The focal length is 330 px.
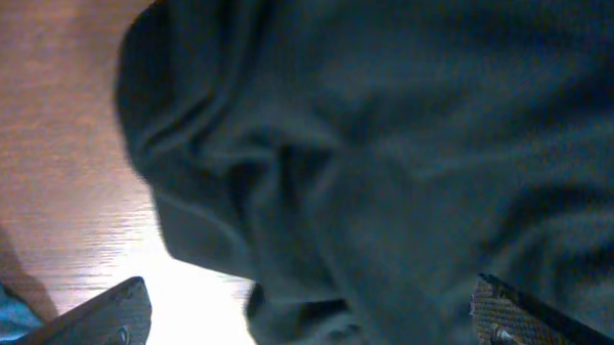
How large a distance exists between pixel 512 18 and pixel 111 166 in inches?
8.78

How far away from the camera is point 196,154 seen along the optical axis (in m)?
0.19

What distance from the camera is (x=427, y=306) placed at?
22.9cm

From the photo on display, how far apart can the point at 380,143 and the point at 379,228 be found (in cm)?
5.5

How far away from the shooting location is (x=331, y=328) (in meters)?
0.23

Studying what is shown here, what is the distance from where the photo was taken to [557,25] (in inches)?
6.09

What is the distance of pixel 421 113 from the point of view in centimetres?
17.3

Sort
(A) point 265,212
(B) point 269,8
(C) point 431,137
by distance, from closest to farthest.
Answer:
(B) point 269,8
(C) point 431,137
(A) point 265,212

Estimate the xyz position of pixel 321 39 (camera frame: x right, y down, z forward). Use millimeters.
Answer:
(7, -64, 161)

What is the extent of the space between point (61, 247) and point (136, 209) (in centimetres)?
6.3

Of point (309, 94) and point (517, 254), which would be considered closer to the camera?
point (309, 94)

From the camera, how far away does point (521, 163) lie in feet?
0.60

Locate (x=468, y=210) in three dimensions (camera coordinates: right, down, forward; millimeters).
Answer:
(96, 23, 196)

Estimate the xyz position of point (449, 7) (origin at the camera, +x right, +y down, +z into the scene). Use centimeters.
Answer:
(6.6, -7.7, 15.3)

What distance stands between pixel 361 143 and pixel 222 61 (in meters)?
0.08

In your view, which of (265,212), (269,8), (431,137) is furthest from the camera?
(265,212)

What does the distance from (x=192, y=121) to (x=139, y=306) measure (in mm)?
109

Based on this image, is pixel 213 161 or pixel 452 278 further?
pixel 452 278

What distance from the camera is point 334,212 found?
0.653ft

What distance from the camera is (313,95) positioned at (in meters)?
0.17

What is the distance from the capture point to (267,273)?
21.3cm

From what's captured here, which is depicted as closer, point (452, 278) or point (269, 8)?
point (269, 8)

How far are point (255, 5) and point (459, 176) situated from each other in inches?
5.54
